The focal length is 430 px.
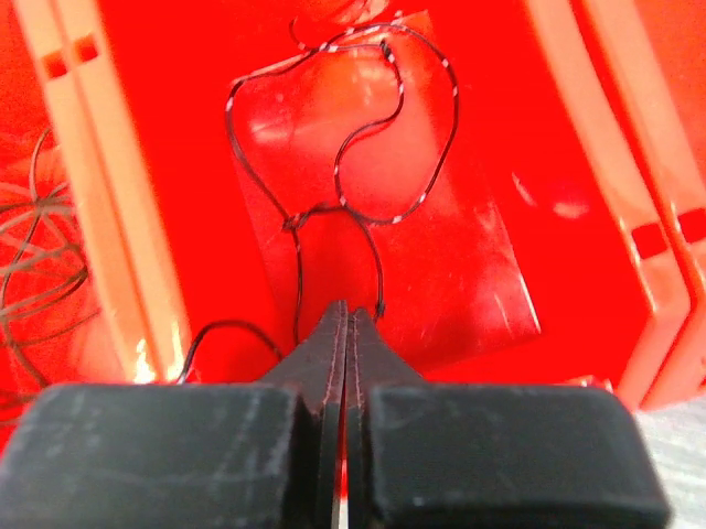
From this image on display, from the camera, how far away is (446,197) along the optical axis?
0.577 feet

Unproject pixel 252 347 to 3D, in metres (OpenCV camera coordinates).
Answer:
(-0.033, 0.027, 0.140)

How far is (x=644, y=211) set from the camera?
0.10 meters

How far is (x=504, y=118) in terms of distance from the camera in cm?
14.2

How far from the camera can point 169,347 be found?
10.4 cm

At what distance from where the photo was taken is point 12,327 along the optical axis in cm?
18.7

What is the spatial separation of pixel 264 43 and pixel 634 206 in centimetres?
15.4

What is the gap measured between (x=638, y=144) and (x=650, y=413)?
120 millimetres

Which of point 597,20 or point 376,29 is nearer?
point 597,20

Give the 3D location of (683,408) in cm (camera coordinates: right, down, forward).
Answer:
(12.7, 5.6, 16.5)

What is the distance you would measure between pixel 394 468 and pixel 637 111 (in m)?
0.10

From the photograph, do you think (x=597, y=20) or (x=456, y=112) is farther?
(x=456, y=112)

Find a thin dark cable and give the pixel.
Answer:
[374, 121]

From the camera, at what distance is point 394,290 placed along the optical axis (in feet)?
0.58

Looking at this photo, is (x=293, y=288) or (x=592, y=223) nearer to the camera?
(x=592, y=223)

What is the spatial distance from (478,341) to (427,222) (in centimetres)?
5.2

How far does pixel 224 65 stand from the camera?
0.18m

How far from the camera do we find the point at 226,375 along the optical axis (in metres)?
0.12
